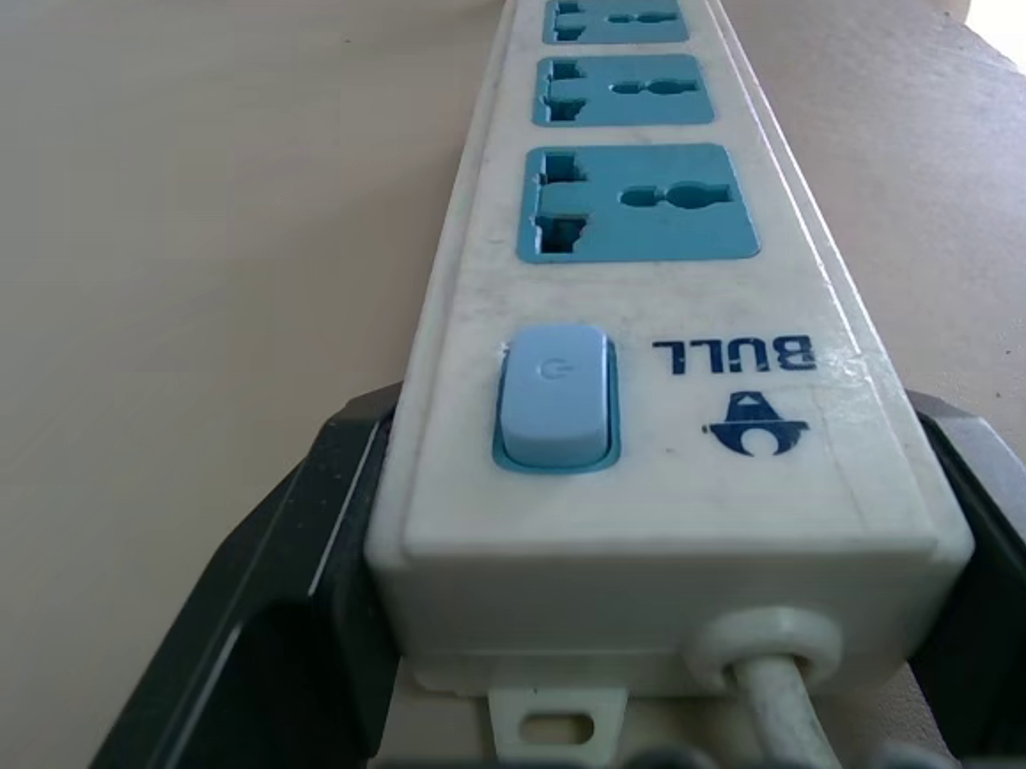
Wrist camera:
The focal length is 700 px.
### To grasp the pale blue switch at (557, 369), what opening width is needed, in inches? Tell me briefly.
Around 0.4 inches, I'd say.

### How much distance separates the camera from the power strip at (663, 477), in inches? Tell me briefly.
Roughly 2.6 inches.

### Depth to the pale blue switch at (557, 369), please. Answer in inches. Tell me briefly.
Depth: 2.9 inches.

